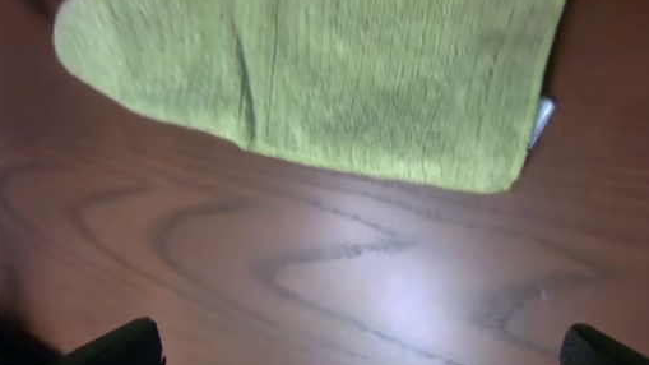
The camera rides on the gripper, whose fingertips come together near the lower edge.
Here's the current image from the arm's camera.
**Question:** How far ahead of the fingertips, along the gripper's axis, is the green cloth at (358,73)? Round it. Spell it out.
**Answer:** fourteen centimetres

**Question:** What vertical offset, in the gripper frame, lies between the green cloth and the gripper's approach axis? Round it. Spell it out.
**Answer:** four centimetres up

